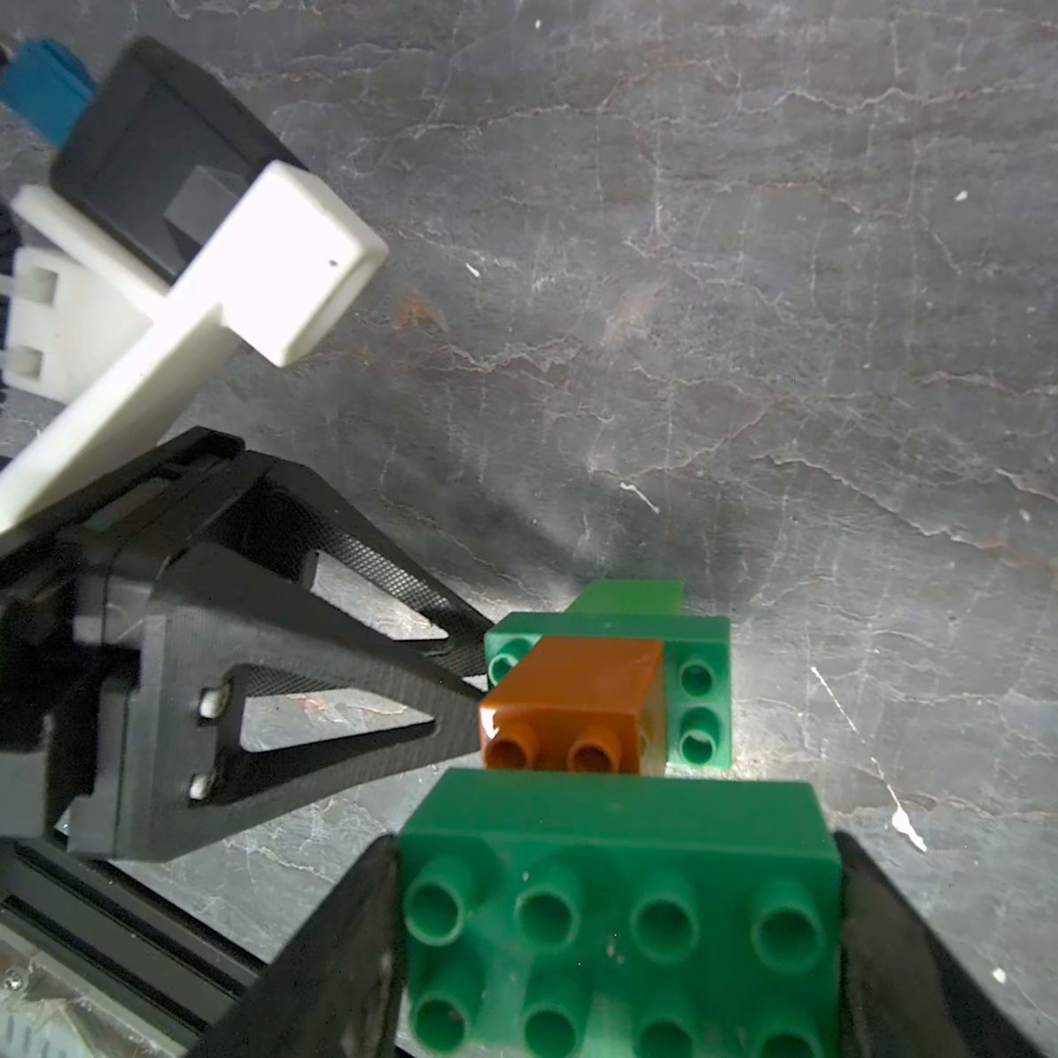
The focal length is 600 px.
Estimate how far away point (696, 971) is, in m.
0.081
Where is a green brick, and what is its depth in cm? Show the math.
Pixel: (622, 912)
Endpoints: (403, 912), (838, 919)
Span in pixels = sqrt((838 - 403)^2 + (919 - 912)^2) = 435 px
Real span ≈ 6.0 cm
Distance from the camera = focal length * real span / span in pixels = 600 * 6.0 / 435 = 8.3 cm
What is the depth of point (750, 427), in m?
0.190
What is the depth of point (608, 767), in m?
0.113
